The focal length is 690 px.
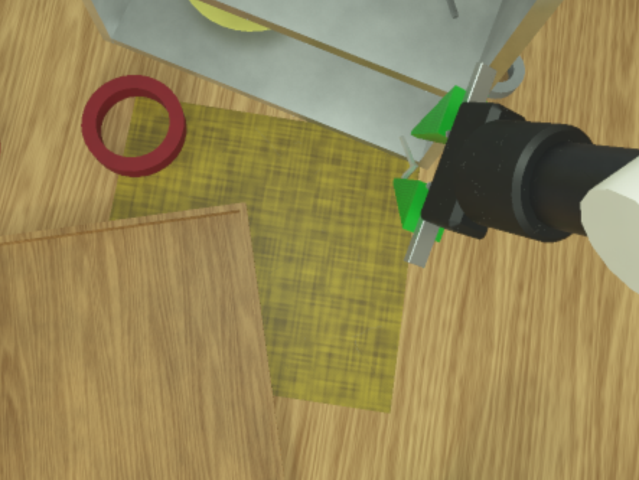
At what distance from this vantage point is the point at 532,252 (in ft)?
2.420

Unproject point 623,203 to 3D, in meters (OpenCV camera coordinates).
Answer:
(0.121, -0.014, 0.275)

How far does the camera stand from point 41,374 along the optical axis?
682 millimetres

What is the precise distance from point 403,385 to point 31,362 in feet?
1.224

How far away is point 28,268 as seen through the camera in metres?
0.698

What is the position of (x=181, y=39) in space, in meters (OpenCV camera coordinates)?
(-0.152, -0.219, 0.741)

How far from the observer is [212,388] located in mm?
690

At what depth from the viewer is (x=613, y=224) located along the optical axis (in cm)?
29.0

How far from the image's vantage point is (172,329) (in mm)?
697

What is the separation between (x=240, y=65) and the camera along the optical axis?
2.428ft

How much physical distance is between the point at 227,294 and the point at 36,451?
0.773 feet

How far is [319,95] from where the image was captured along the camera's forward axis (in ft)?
2.427

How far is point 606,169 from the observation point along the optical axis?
307mm

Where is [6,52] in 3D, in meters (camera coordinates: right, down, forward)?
(-0.343, -0.205, 0.740)
